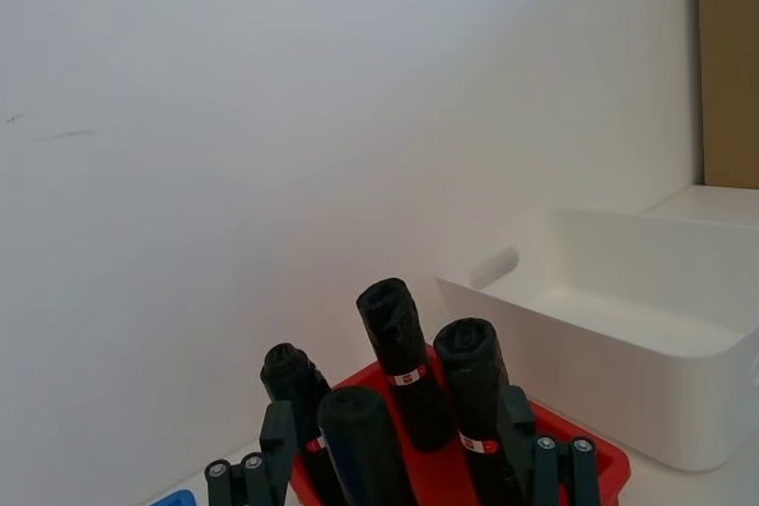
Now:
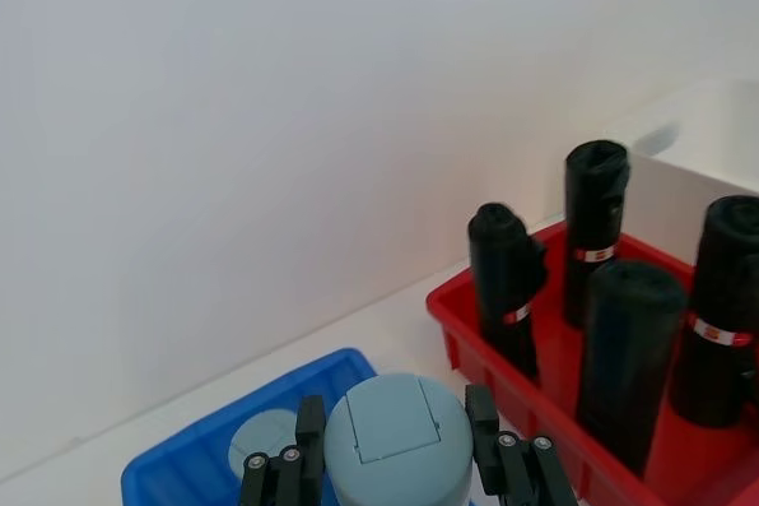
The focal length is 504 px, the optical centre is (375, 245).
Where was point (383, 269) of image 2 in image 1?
[255, 410]
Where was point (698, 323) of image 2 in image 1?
[460, 436]
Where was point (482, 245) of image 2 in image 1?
[271, 382]
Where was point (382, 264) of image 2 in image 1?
[253, 405]
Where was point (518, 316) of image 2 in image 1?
[321, 444]
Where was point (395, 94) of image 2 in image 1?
[238, 255]
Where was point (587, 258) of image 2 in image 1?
[397, 382]
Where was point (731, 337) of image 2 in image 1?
[481, 445]
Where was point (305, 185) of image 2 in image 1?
[161, 340]
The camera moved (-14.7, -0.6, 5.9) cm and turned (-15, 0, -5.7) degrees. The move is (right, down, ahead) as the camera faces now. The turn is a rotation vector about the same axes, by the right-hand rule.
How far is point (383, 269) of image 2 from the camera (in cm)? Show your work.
Same point in image 1: (255, 410)
Lens distortion: small
Corrected for the turn = (255, 410) rotated by (15, 0, 5.7) degrees = (252, 261)
Parallax in x = 252 - 383 = -131 px
Pixels from centre = 252 - 375 = -123 px
Depth = (focal length × move right - pixels from centre × move ahead) / parallax = (504 × (-14.7) - (-123) × 5.9) / (-131) = (-7408.8 - (-725.7)) / (-131) = -6683.1 / (-131) = 51.0 cm
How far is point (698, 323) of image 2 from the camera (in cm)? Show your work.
Same point in image 1: (460, 436)
Lens distortion: small
Corrected for the turn = (460, 436) rotated by (15, 0, 5.7) degrees = (443, 303)
Parallax in x = 443 - 698 = -255 px
Pixels from centre = 443 - 375 = 68 px
Depth = (focal length × move right - pixels from centre × move ahead) / parallax = (504 × (-14.7) - 68 × 5.9) / (-255) = (-7408.8 - 401.2) / (-255) = -7810 / (-255) = 30.6 cm
